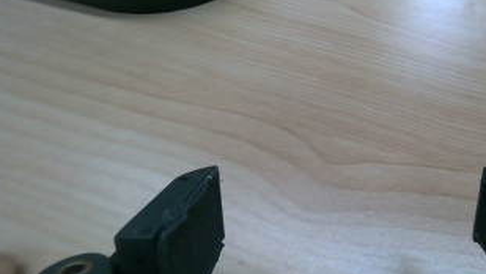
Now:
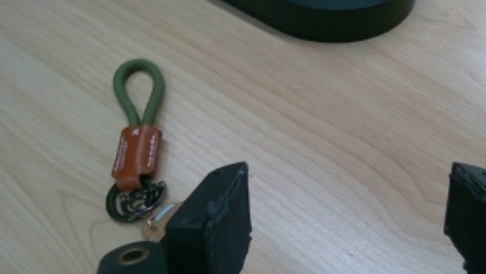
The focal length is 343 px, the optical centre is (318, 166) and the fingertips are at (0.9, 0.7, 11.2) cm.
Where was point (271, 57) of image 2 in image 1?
[102, 43]
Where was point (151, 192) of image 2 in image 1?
out of view
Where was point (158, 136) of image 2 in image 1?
out of view
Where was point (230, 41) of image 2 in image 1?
[42, 36]
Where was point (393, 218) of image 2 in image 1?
[290, 197]
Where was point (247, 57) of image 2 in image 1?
[70, 50]
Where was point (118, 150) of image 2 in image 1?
out of view
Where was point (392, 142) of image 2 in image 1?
[272, 105]
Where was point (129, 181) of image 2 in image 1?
out of view
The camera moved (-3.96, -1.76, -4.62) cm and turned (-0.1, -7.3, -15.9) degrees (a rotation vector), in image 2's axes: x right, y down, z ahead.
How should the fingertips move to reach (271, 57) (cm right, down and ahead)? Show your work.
Match in image 1: (102, 43)
Lens distortion: small
With the camera's turn undone = (102, 43) rotated by (0.1, 7.3, 15.9) degrees = (196, 4)
Shift in x = 196 - 271 = -75 px
Pixels from centre = 196 - 318 = -122 px
Depth = (focal length * move right - pixels from centre * move ahead) / shift = (343 * (-3.96) - (-122) * (-4.62)) / (-75) = (-1358.28 - 563.64) / (-75) = -1921.92 / (-75) = 25.6 cm
Right of the camera = (x - centre x) * depth / focal length = (271 - 318) * 25.6 / 343 = -3.5 cm
Down from the camera = (y - centre y) * depth / focal length = (57 - 166) * 25.6 / 343 = -8.1 cm
From the fingertips = (right, down, depth) - fingertips = (-3.5, -8.1, 25.6) - (0.9, 0.7, 11.2) = (-4.4, -8.8, 14.4) cm
Would closing now pinch that exact spot? no
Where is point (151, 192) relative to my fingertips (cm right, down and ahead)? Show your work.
Match in image 1: out of view, so can't triangulate
Estimated depth ~ 19.2 cm
Right of the camera = (x - centre x) * depth / focal length = (151 - 318) * 19.2 / 343 = -9.3 cm
Down from the camera = (y - centre y) * depth / focal length = (192 - 166) * 19.2 / 343 = 1.5 cm
From the fingertips = (right, down, depth) - fingertips = (-9.3, 1.5, 19.2) - (0.9, 0.7, 11.2) = (-10.2, 0.8, 8.0) cm
Would closing now pinch that exact spot? no
